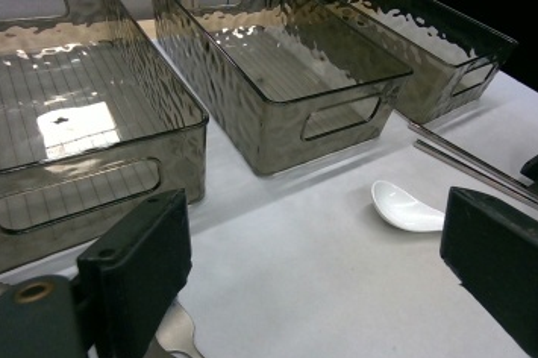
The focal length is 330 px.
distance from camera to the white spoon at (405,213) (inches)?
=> 10.5 inches.
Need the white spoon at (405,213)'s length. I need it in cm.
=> 5.9 centimetres.
